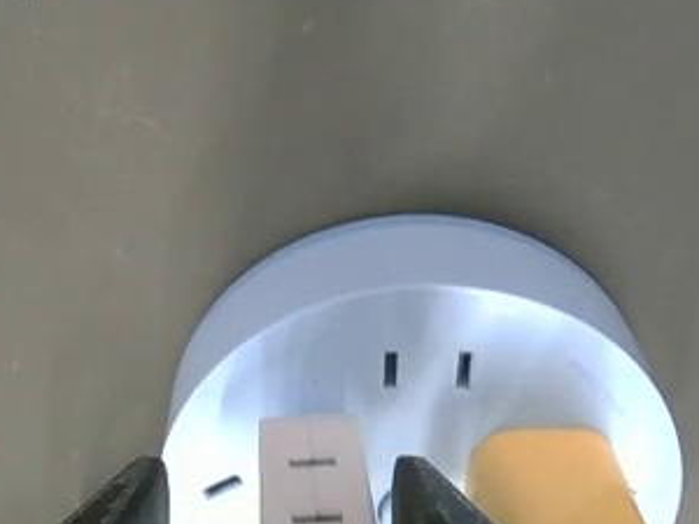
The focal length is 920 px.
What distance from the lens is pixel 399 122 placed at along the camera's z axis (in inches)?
6.63

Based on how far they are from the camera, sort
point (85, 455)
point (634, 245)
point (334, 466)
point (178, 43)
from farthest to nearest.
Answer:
point (85, 455), point (634, 245), point (178, 43), point (334, 466)

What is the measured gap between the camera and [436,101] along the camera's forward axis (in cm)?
16.7

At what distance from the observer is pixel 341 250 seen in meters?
0.167

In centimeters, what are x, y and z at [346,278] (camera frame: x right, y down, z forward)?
(-0.1, 0.3, 15.8)

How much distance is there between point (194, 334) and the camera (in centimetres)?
18.6

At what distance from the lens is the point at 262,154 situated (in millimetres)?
171

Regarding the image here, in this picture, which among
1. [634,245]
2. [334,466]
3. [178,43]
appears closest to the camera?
[334,466]

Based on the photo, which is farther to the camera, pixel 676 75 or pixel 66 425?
pixel 66 425

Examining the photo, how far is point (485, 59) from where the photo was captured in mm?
164

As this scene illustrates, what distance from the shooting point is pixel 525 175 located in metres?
0.174

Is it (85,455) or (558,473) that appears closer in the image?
(558,473)

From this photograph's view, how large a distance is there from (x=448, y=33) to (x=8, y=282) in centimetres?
9.8

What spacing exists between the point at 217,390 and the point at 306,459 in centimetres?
2.9

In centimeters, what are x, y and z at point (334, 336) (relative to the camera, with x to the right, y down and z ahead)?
(-0.3, 1.3, 15.5)

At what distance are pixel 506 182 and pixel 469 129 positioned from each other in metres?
0.013

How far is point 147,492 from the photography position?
12.1 cm

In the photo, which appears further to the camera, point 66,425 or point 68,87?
point 66,425

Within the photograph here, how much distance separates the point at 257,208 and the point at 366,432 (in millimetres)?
47

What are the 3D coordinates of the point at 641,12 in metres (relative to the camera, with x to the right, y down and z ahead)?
(0.049, -0.042, 0.161)

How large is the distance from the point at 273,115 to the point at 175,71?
1.9 cm

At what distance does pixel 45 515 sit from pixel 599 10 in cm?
16.2

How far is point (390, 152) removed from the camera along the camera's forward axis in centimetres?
17.1
